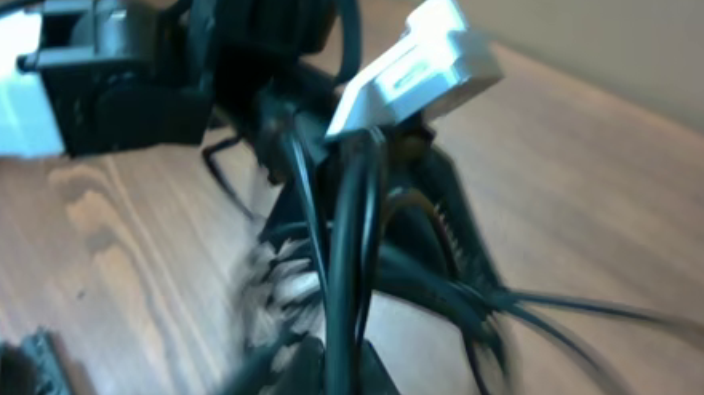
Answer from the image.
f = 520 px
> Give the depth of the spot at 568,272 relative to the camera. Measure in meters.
0.552 meters.
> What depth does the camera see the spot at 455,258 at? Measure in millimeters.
252 millimeters.
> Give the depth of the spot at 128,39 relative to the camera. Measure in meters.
0.234 meters.
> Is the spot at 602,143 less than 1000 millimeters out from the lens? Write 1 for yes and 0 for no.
1
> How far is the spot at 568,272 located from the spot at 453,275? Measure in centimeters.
36.4 centimeters.
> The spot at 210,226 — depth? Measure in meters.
0.684 meters.
